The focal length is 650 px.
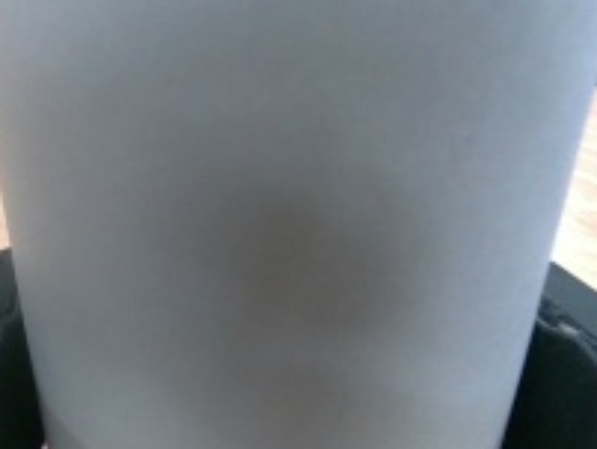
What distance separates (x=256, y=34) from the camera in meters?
0.044

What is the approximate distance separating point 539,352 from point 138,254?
0.054 meters

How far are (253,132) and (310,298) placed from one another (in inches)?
0.59

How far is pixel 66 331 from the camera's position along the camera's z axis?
0.198 ft

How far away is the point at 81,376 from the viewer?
2.43 inches

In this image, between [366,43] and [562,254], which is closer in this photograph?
[366,43]

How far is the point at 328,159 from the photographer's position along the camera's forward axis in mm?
48

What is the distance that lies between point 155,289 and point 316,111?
0.020 m

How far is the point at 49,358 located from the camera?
0.213 ft

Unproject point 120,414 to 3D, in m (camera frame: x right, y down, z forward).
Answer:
(-0.017, 0.019, 0.061)

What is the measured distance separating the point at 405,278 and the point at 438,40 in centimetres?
1.9

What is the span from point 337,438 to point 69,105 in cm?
3.8

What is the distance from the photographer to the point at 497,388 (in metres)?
0.071

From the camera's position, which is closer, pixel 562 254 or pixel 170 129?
pixel 170 129

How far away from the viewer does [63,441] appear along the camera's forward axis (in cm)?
7.0

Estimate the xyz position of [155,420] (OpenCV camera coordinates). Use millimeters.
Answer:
(-14, 19, 59)

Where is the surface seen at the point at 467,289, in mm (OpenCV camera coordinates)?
(15, 6, 59)

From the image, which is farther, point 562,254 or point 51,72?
point 562,254

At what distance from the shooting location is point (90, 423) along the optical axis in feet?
0.210

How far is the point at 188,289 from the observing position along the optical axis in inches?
2.08
